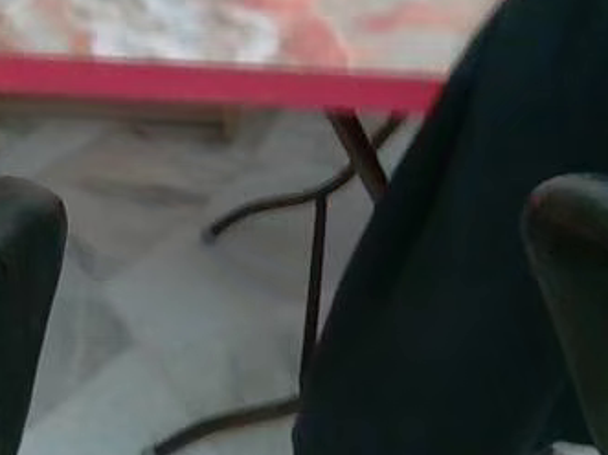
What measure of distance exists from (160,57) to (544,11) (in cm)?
14.9

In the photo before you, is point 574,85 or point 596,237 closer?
point 596,237

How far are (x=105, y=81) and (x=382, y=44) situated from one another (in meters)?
0.11

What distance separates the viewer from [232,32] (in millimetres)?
313

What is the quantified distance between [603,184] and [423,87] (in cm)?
20.0

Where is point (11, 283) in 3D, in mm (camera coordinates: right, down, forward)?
(-31, 6, 78)

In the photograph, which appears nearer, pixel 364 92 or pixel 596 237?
pixel 596 237

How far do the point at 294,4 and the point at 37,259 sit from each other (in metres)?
0.27

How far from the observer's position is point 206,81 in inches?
11.58

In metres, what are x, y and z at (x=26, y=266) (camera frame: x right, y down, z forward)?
(-0.031, 0.004, 0.084)

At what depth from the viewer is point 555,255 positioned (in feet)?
0.32

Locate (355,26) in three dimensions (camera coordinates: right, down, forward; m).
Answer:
(0.022, -0.086, 0.319)

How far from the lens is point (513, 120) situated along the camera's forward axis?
288mm

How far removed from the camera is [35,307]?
0.290 feet

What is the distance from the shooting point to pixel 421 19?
12.76 inches

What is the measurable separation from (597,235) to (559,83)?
0.689 feet

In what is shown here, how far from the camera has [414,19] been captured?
0.32 m

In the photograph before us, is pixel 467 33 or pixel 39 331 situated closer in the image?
pixel 39 331

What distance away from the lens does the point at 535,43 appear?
285mm

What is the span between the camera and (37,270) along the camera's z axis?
0.291 ft
